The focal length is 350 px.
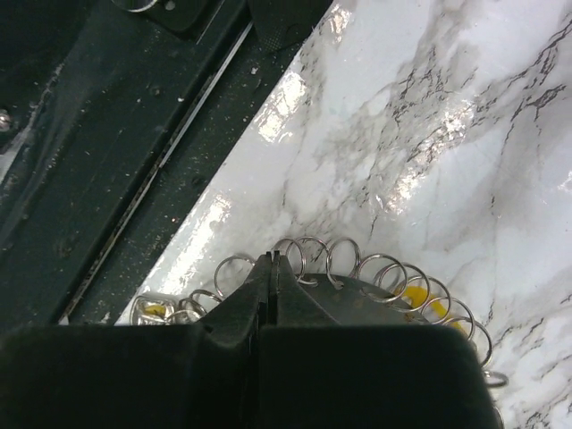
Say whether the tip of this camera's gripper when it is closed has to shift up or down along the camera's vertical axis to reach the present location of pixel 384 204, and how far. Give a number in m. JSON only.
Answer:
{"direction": "up", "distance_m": 0.025}

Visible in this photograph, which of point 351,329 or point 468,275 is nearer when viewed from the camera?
point 351,329

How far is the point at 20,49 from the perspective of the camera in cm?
17.5

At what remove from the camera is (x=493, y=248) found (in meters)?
0.159

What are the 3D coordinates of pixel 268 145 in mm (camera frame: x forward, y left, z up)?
(167, 9, 34)

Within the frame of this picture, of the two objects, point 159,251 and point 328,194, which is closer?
point 328,194

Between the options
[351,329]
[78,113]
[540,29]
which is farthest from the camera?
[78,113]

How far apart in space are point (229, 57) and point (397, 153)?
9.5 centimetres

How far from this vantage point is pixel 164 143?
0.587 ft

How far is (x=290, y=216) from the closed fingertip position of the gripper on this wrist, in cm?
2.9

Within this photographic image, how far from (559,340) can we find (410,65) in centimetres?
14.2

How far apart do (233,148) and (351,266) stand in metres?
0.080

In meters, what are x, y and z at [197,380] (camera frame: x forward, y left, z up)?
(0.039, 0.010, -0.018)

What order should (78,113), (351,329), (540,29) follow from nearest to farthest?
(351,329) < (540,29) < (78,113)

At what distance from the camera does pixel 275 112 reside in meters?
0.165

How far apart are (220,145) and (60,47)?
9.1 cm

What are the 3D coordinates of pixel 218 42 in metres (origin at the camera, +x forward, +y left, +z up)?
(0.168, 0.034, 0.084)

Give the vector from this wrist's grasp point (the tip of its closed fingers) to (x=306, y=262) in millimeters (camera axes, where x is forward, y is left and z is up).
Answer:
(21, -15, -3)

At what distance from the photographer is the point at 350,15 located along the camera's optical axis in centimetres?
15.7

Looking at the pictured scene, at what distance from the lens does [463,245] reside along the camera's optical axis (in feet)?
0.527

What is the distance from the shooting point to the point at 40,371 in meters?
0.032

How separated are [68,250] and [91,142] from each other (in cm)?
6.0

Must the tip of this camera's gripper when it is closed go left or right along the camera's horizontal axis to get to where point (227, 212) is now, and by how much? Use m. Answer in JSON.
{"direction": "left", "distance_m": 0.024}

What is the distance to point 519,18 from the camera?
14.8 centimetres

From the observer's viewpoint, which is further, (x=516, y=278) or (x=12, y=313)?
(x=12, y=313)

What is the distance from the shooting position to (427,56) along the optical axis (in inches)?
6.08

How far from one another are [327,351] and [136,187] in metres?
0.175
